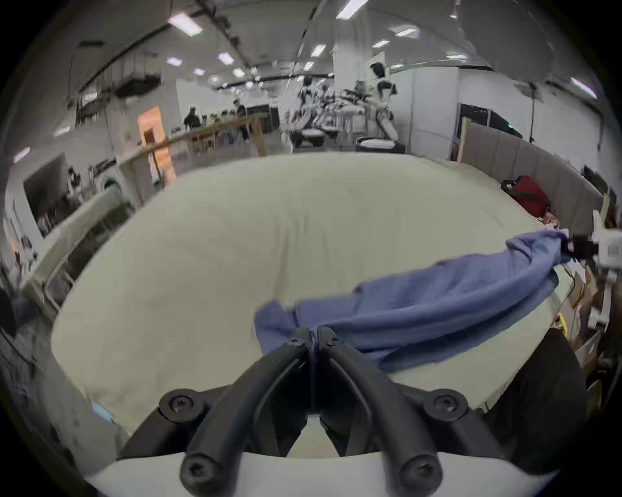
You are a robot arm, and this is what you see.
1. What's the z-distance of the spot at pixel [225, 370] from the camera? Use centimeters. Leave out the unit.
15.2
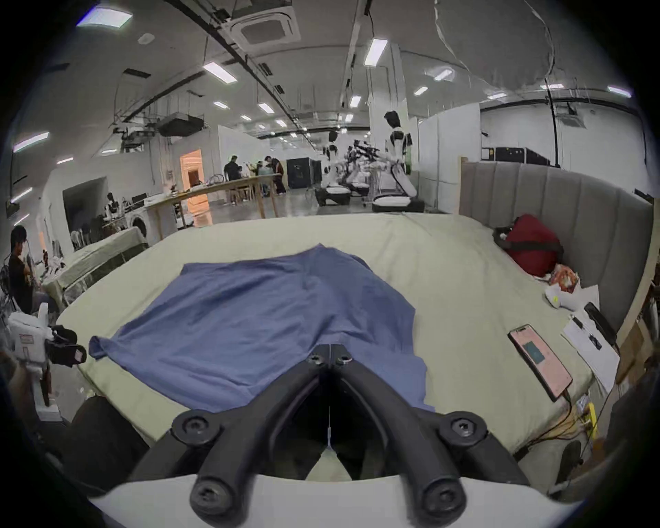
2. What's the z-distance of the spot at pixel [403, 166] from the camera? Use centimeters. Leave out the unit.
221.5
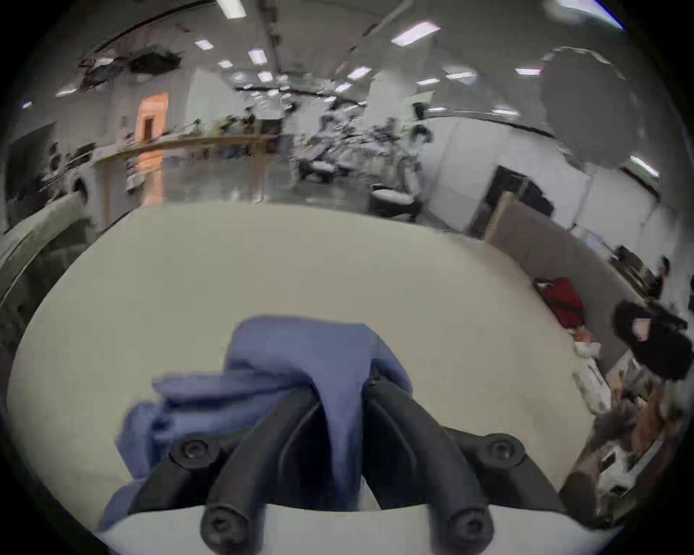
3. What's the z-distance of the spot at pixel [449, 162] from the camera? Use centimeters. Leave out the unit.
255.4
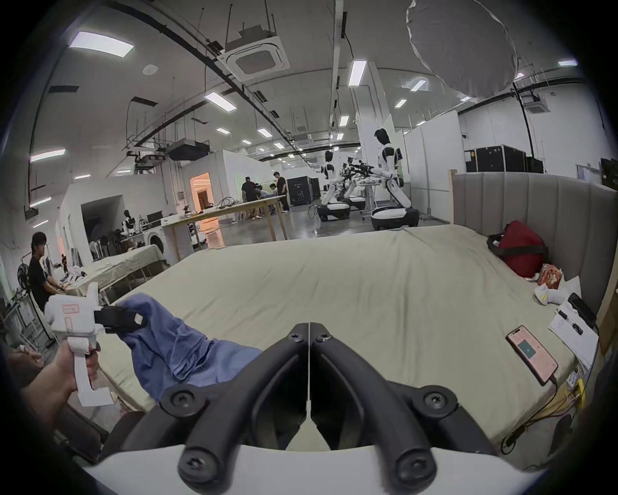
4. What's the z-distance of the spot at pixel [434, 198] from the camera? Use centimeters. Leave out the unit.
263.0
